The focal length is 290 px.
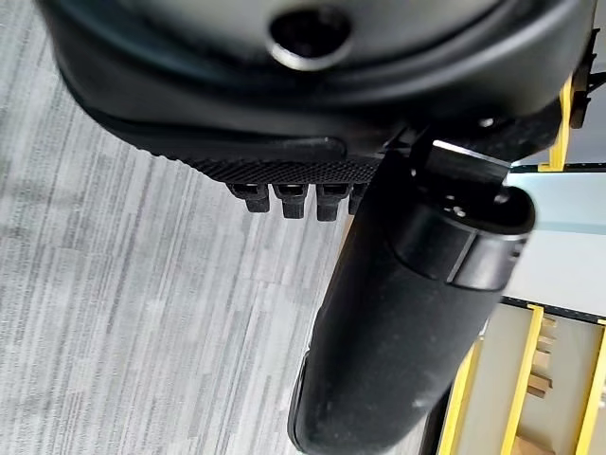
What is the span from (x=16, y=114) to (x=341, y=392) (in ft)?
2.14

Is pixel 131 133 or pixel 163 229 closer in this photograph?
pixel 131 133

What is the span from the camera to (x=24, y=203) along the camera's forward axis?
1.540 ft

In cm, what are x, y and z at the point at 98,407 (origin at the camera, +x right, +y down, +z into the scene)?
(-46.1, 35.1, 60.4)

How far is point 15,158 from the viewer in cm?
45.3

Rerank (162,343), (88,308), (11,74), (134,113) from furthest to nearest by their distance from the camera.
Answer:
(162,343) > (88,308) > (11,74) > (134,113)

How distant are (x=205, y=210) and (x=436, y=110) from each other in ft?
2.40

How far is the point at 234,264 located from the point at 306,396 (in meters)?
0.75

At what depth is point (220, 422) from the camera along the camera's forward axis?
86.9cm

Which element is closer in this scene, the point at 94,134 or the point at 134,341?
the point at 94,134

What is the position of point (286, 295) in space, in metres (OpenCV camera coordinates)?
(-0.105, 0.192, 1.003)

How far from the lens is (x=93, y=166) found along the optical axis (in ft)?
1.75

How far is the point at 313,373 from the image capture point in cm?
8.7

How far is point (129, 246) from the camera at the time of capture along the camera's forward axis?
1.969 ft

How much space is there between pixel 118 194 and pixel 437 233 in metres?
0.67

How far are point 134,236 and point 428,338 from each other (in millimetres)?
676

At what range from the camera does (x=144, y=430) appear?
0.69m

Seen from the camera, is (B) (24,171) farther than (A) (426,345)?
Yes

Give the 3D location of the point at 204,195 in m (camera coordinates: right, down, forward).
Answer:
(-0.277, -0.110, 0.706)

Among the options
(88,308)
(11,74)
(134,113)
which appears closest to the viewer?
(134,113)

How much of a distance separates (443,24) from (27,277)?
2.252ft

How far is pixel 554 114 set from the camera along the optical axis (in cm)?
5.2

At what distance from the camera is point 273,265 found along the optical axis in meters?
0.93
